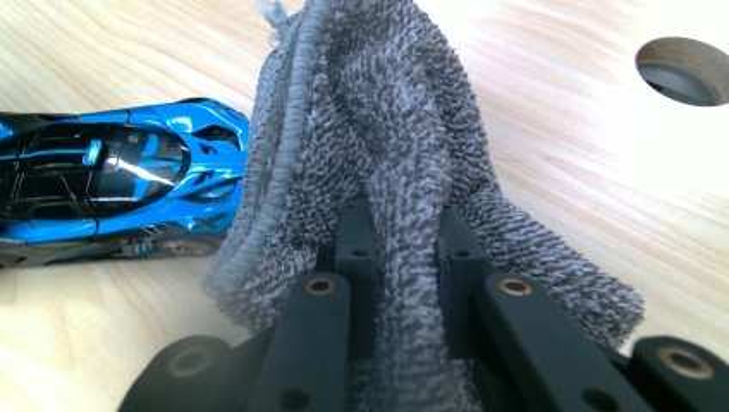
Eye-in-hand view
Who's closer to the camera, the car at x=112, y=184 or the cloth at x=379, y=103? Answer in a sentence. The nearer to the camera, of the car at x=112, y=184 and the cloth at x=379, y=103, is the cloth.
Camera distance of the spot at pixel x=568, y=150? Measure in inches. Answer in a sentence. The distance between the lens and the spot at pixel x=568, y=150 is 6.7 in.
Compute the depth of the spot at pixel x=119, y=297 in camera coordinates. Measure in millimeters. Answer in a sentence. The depth of the spot at pixel x=119, y=297 is 148 mm.
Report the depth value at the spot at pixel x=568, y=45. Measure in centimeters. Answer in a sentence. The distance between the lens and the spot at pixel x=568, y=45 is 20.0 cm.
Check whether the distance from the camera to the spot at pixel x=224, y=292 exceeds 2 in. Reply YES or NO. YES
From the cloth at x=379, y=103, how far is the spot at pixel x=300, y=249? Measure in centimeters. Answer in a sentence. Measured in 3D, the distance from the cloth at x=379, y=103 to the spot at pixel x=300, y=249 is 4.1 cm.
